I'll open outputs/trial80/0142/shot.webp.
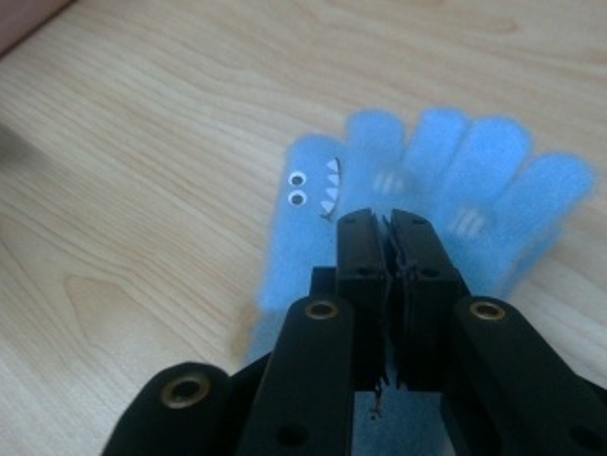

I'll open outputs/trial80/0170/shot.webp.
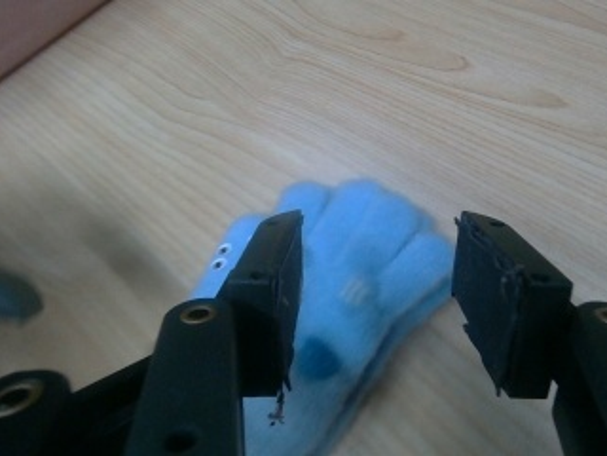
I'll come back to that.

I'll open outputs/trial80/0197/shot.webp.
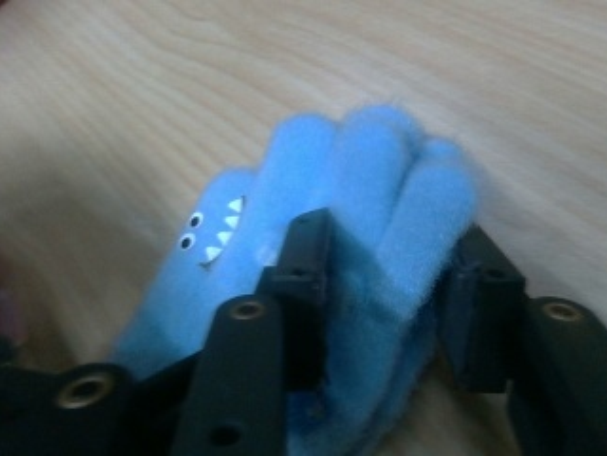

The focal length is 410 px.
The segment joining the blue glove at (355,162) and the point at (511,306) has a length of 1.7in.
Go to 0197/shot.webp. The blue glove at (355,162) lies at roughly 3.5in from the camera.
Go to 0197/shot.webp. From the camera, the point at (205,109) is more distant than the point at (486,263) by 3.5in.
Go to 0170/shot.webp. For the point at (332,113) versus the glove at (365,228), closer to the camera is the glove at (365,228).
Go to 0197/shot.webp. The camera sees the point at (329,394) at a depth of 3.0in.
